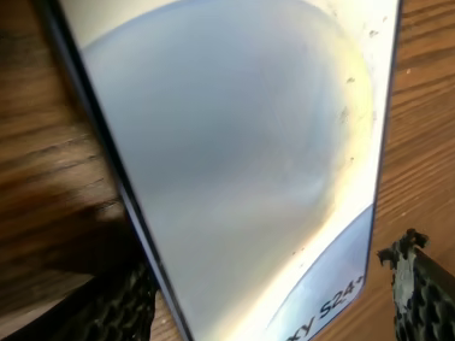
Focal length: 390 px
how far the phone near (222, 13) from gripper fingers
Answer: 6 cm
